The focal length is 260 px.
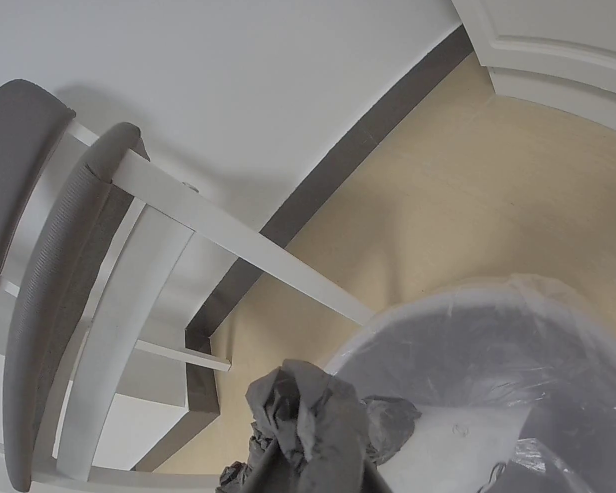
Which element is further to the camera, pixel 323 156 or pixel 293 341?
pixel 323 156

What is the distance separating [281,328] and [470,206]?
1.563 ft

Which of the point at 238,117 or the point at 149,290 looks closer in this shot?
the point at 149,290

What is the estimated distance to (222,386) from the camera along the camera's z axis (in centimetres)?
63.1

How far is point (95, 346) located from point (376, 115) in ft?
2.47

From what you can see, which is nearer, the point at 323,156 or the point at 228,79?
the point at 228,79

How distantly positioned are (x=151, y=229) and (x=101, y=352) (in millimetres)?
106

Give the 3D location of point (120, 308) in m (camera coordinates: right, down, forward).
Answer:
(-0.141, 0.042, 0.163)

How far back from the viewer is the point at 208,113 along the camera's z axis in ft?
1.73

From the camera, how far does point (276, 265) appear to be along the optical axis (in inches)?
9.18

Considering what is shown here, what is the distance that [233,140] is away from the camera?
578mm

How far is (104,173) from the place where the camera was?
12.8 centimetres

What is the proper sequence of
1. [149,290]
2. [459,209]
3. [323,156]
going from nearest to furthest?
[149,290] → [459,209] → [323,156]

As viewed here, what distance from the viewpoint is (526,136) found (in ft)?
1.30

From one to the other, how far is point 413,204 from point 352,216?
155 mm

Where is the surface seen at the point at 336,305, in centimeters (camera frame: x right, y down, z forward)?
(3.2, 6.6, 28.3)

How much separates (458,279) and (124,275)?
16.88 inches

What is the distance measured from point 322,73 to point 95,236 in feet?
2.01

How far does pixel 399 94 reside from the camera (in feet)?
2.15

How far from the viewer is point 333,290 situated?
0.27 m

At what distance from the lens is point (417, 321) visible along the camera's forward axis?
0.15 metres

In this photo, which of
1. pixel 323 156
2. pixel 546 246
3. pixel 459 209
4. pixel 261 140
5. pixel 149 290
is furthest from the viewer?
pixel 323 156

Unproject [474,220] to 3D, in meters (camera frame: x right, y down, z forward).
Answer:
(0.284, -0.052, 0.400)
